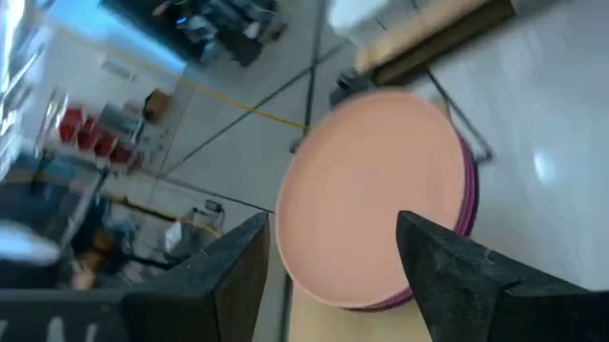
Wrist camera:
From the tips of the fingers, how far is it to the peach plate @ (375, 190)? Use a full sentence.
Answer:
Measured from the fingertips, the peach plate @ (375, 190) is 167 mm away.
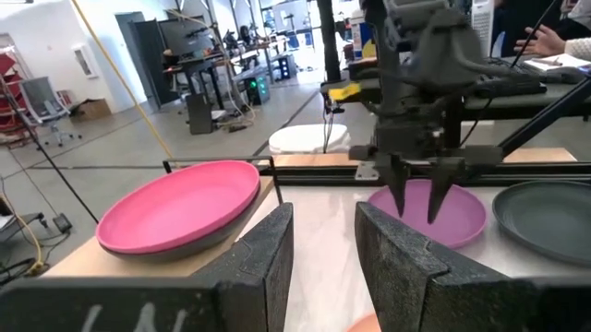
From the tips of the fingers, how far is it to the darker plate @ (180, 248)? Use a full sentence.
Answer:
Measured from the fingertips, the darker plate @ (180, 248) is 220 mm away.
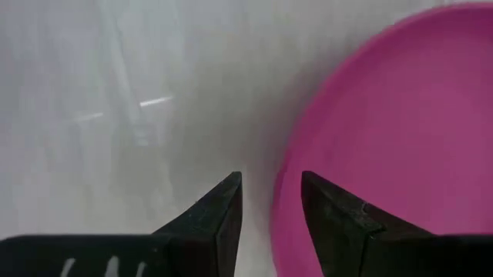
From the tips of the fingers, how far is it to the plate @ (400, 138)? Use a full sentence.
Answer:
Measured from the fingertips, the plate @ (400, 138) is 97 mm away.
